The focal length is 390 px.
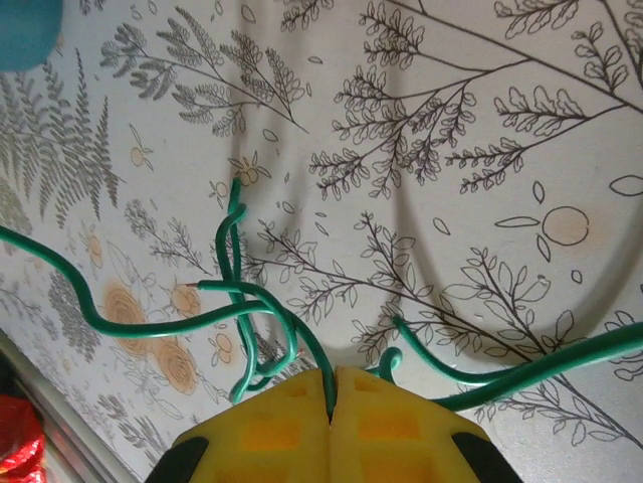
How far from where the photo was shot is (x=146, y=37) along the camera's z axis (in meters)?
0.147

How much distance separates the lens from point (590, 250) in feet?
0.278

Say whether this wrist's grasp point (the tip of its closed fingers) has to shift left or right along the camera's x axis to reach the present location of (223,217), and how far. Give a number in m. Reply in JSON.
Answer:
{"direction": "left", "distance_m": 0.039}

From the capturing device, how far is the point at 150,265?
18.0 centimetres

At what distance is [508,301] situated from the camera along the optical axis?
0.317ft

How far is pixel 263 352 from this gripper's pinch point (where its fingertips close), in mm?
63

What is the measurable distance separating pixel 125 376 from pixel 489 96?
0.227 metres

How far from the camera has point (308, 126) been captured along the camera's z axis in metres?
0.117

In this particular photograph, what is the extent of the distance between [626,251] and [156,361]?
0.197 metres

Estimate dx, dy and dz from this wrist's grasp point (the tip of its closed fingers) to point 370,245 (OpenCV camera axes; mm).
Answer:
(12, -34, 21)

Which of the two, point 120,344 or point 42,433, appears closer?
point 120,344

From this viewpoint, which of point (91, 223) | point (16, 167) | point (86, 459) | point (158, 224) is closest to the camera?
point (158, 224)

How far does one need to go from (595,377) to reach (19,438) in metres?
0.394

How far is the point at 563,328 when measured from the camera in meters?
0.091

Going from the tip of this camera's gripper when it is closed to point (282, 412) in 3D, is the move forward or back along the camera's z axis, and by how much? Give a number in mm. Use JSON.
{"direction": "back", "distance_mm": 22}

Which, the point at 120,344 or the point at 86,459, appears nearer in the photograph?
the point at 120,344

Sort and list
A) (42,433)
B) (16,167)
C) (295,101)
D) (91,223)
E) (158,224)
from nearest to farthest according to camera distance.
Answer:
(295,101)
(158,224)
(91,223)
(16,167)
(42,433)

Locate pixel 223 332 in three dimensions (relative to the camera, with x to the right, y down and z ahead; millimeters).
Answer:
(-41, 38, 161)

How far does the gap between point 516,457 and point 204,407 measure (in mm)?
134

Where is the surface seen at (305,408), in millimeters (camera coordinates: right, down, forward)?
(-3, 31, 72)

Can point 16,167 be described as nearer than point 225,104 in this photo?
No

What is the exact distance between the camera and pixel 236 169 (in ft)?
0.448

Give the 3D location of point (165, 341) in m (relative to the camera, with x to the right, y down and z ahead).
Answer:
(-0.076, 0.048, 0.187)

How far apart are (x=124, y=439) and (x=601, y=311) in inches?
10.33

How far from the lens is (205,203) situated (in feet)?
0.490

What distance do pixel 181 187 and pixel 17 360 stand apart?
286 mm

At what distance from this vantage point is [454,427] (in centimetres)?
6.5
